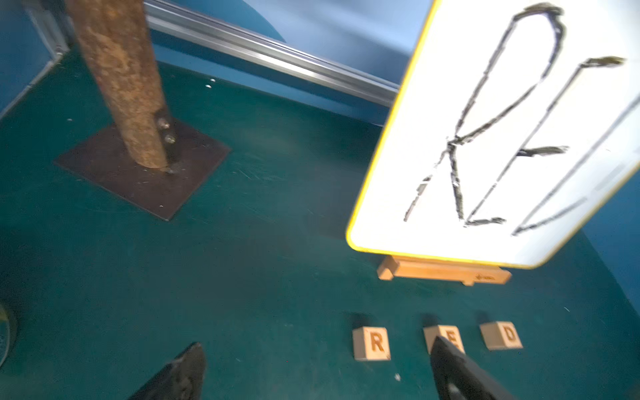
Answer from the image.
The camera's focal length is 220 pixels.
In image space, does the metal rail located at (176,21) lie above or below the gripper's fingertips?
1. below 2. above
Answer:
2
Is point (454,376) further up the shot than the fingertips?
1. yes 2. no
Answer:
2
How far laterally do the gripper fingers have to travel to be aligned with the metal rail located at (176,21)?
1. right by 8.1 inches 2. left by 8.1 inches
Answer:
2
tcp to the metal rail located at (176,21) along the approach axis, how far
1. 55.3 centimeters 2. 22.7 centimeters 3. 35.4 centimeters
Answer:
3
